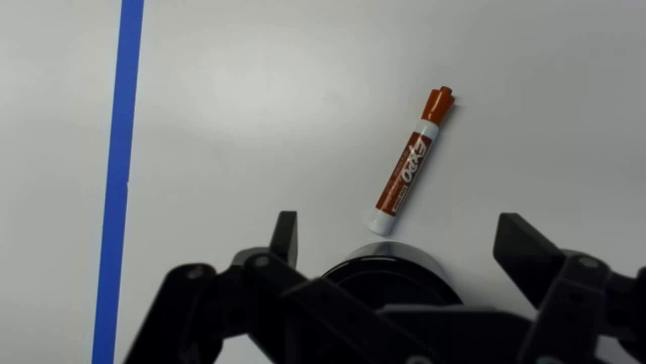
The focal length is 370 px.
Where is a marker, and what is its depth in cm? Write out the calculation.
Location: (440, 99)
Endpoints: (375, 232), (447, 87)
Span in the image = sqrt((447 - 375)**2 + (232 - 87)**2) = 162 px
Real span ~ 12.4 cm
Depth = focal length * real span / span in the image = 370 * 12.4 / 162 = 28.3 cm
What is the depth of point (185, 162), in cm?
33.8
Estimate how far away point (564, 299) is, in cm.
9.0
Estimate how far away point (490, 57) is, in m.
0.283
